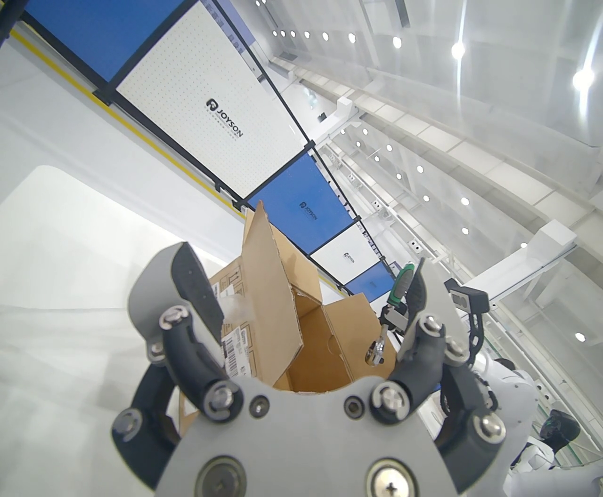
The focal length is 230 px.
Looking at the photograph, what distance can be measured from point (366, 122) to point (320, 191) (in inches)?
210.74

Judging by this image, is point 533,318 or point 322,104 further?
point 322,104

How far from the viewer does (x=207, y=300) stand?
4.05 inches

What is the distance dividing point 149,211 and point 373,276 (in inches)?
155.33

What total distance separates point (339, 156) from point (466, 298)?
784.3 centimetres

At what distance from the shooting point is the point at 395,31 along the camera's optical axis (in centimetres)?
441.3

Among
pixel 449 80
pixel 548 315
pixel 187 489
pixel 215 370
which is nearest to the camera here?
pixel 187 489

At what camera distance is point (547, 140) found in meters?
3.285

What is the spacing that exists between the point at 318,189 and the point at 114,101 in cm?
212.8

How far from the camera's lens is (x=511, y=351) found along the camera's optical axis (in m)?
5.326

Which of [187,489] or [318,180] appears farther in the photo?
[318,180]

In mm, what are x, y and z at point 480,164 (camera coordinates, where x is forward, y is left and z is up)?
(4466, -3550, 1744)

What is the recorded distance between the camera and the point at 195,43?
1621 mm

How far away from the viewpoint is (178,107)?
186.4 centimetres

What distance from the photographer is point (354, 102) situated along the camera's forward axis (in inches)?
253.35

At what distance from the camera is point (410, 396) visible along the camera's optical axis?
0.062m

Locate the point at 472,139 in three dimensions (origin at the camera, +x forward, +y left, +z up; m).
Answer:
(4.555, -3.454, 2.311)

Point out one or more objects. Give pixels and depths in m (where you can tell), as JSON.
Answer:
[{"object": "box", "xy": [268, 291], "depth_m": 0.272}, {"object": "ratchet", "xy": [399, 285]}]
